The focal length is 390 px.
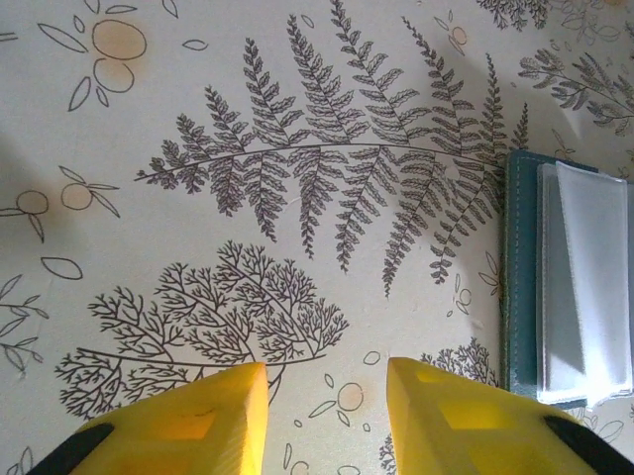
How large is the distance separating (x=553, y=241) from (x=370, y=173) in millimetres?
80

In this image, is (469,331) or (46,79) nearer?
(46,79)

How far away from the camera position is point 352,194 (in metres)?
0.13

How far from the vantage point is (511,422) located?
0.207 ft

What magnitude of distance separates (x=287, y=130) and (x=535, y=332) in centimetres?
12.0

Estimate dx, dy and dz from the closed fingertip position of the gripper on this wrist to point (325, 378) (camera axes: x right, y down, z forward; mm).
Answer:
(0, 9, 24)

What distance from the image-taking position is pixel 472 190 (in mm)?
151

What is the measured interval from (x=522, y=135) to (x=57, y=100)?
16.9cm

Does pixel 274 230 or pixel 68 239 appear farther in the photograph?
pixel 274 230

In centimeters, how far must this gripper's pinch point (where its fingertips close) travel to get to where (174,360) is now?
4.1

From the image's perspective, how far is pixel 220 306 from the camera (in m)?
0.11

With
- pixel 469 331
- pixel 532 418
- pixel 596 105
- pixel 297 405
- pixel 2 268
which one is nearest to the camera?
pixel 532 418

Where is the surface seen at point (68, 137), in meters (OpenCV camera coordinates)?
(-0.062, -0.025, 0.095)

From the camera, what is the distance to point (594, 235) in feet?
0.53

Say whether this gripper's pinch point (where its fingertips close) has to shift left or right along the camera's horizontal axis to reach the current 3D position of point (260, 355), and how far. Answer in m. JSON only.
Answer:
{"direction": "left", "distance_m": 0.019}

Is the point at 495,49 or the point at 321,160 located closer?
the point at 321,160

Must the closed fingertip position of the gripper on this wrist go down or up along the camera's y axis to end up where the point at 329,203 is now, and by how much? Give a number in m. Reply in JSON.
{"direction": "up", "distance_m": 0.045}

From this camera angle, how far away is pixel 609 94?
198mm

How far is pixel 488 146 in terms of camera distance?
0.16 metres

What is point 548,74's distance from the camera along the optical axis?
17.8 centimetres

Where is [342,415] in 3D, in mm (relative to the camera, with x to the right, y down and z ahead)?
(7, 55, 119)

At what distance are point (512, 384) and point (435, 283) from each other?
5.1 centimetres

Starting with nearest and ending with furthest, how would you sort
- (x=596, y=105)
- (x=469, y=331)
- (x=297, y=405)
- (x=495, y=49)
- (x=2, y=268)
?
(x=2, y=268), (x=297, y=405), (x=469, y=331), (x=495, y=49), (x=596, y=105)

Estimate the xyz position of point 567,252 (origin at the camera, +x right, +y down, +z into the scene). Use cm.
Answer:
(9.8, 0.6, 15.2)

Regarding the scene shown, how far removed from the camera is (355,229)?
0.13 meters

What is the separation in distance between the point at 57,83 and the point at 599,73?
23.6 cm

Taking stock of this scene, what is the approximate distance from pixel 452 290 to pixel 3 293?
0.13 meters
